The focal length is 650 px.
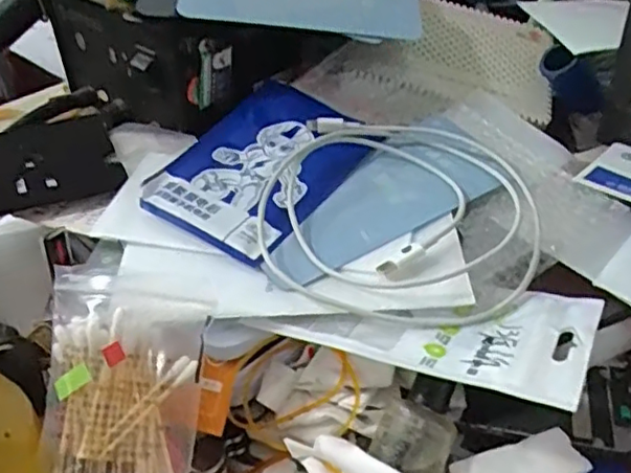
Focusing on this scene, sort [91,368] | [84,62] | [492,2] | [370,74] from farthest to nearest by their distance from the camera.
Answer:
[84,62], [492,2], [370,74], [91,368]

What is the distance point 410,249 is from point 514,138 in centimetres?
13.4

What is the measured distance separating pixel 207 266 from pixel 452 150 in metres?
0.165

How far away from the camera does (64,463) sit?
274 millimetres

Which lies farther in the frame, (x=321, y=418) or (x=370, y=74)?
(x=370, y=74)

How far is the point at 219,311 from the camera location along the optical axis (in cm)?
28.9

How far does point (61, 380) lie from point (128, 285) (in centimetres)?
4.8

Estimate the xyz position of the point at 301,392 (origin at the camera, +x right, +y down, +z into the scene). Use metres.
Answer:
(-0.007, 0.076, 0.315)

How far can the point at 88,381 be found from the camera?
10.85 inches

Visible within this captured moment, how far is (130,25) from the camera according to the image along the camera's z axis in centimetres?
45.3

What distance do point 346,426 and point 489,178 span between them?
160mm

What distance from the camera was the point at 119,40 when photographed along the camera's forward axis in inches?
19.20

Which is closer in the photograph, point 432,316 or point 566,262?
point 432,316

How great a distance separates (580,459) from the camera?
0.283 m

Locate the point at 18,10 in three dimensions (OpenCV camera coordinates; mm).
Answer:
(-272, -206, 595)

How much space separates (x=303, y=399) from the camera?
0.314 m

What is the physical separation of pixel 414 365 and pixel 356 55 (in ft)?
0.770

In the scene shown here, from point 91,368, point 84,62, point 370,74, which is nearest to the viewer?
point 91,368

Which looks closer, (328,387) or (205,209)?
(328,387)

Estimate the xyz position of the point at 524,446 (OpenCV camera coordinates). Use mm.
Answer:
(92, 92, 286)

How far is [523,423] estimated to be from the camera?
30.2 centimetres

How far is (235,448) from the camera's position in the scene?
32.3 cm

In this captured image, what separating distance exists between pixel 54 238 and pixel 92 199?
0.034m
